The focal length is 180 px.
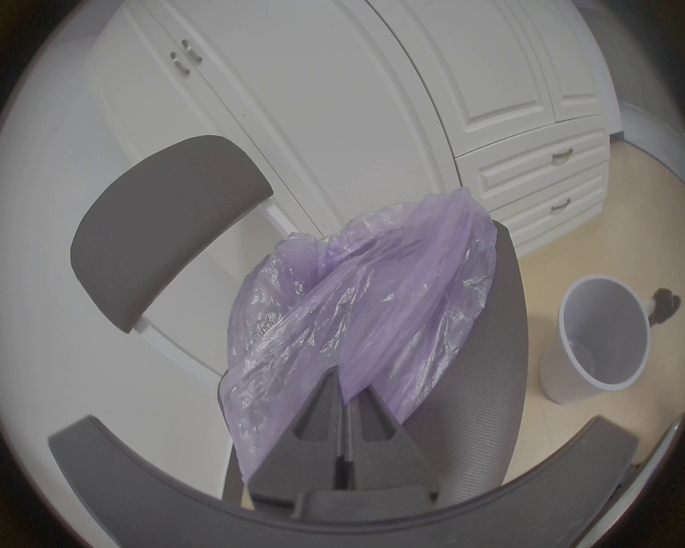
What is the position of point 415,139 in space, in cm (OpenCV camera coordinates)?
(16.4, -30.6, 34.4)

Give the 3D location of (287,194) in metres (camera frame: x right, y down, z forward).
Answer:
(-0.141, -0.207, 0.441)

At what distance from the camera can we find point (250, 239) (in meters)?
0.527

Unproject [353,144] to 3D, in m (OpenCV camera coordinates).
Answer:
(0.023, -0.293, 0.362)

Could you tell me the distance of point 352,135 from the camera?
13.71 inches

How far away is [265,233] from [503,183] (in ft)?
2.281

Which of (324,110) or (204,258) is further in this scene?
(204,258)

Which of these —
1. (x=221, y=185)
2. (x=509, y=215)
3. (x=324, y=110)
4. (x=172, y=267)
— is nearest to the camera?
(x=172, y=267)

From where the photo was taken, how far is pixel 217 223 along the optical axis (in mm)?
280

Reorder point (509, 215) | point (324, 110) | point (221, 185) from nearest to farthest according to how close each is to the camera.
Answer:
point (221, 185), point (324, 110), point (509, 215)

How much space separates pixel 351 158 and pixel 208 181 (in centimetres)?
30.2

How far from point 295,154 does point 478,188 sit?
1.565 feet

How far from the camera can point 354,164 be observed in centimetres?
39.2

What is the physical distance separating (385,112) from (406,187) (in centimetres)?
18.4

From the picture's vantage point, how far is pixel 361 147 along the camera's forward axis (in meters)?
0.367

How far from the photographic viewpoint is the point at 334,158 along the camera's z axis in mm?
385

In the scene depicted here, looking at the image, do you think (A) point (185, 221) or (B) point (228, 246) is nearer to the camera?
(A) point (185, 221)

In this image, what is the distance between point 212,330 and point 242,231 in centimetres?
46.8

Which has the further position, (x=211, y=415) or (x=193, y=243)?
(x=211, y=415)

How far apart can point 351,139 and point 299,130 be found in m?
0.118

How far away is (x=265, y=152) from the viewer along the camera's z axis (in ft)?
1.219

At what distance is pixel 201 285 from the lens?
641 mm

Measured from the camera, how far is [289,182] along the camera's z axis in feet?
1.382
